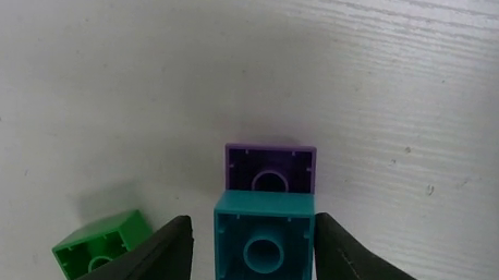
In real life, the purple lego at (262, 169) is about 31 mm long.
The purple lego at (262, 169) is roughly 16 mm across.
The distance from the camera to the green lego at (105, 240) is 166 mm.
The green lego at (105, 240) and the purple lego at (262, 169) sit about 69 mm from each other.
